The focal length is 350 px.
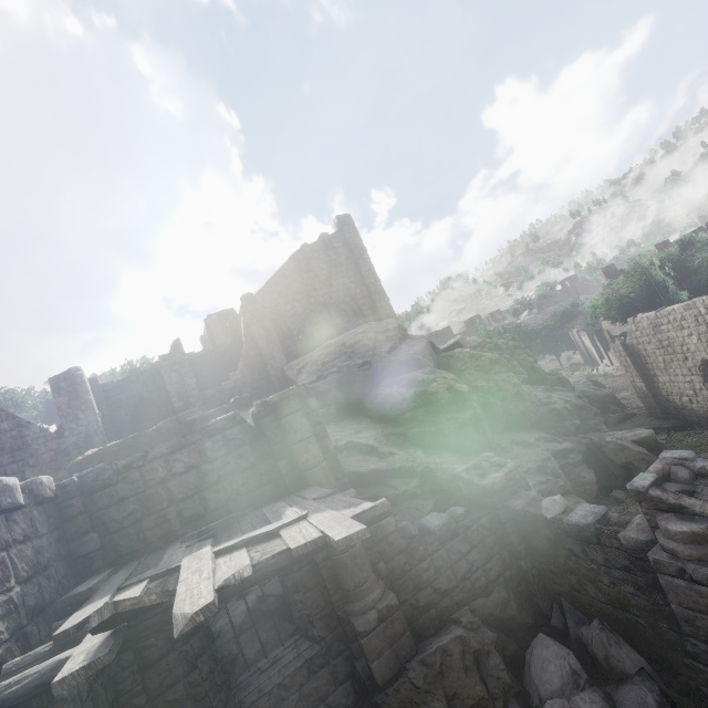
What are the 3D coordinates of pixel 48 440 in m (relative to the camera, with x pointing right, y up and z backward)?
(-14.00, -3.97, -16.20)

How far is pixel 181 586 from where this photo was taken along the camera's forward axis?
12.4 feet

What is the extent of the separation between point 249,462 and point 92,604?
359 cm

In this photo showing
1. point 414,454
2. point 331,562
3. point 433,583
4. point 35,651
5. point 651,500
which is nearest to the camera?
point 35,651

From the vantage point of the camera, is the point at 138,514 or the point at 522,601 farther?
the point at 522,601

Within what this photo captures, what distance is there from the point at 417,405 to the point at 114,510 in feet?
36.0

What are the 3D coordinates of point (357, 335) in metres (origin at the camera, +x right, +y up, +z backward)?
(0.22, 1.03, -19.91)

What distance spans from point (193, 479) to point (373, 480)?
246 inches

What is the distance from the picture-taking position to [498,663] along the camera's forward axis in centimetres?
730

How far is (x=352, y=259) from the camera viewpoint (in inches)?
1065

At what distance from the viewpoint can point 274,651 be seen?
289 inches

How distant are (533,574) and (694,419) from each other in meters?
18.0

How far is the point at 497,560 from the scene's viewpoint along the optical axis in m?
9.18

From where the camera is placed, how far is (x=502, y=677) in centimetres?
717

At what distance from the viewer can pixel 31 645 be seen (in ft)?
14.2

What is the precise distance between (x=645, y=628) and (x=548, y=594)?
2.37 m

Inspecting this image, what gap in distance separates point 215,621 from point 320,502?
538 centimetres

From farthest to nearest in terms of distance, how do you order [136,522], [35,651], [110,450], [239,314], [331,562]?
[239,314] → [110,450] → [331,562] → [136,522] → [35,651]

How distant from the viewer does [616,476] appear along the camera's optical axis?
623 inches

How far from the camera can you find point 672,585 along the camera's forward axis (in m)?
5.38

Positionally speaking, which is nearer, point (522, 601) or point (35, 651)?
point (35, 651)

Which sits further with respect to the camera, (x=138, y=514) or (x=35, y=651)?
(x=138, y=514)

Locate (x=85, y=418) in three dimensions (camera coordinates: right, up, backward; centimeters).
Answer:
(-1272, -307, -1678)
